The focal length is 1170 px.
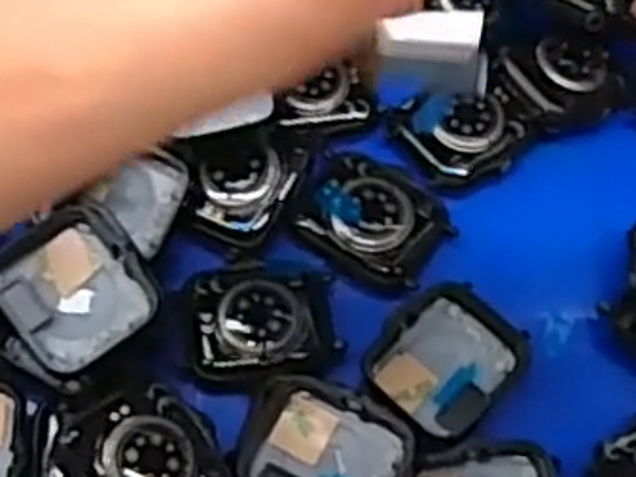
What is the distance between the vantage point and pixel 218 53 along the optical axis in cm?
13.8

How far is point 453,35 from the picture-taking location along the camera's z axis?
0.576ft

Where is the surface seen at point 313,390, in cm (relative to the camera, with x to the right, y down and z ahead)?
(-0.1, 4.2, 32.1)

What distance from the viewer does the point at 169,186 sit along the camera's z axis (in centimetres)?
35.3

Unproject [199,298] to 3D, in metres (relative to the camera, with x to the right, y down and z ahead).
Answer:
(-0.034, 0.017, 0.337)

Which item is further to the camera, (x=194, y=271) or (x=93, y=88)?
(x=194, y=271)

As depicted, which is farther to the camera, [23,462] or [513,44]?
[513,44]

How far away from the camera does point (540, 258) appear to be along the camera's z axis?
36.1 cm

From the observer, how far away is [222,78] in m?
0.141

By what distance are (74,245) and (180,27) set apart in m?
0.201

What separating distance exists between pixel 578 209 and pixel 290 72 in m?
0.240

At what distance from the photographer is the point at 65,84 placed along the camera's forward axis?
0.131 m

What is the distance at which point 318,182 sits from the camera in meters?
0.359

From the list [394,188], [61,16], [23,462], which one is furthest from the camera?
[394,188]

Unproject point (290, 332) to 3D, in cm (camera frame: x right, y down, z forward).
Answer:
(-0.8, 2.7, 33.4)

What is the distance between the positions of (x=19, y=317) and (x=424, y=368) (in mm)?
115

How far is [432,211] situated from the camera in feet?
1.171

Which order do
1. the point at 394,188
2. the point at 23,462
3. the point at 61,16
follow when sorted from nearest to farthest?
the point at 61,16
the point at 23,462
the point at 394,188

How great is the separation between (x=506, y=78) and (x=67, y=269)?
0.493 ft

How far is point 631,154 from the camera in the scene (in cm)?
37.7

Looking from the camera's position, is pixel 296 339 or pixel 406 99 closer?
pixel 296 339

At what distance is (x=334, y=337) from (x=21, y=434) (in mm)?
92
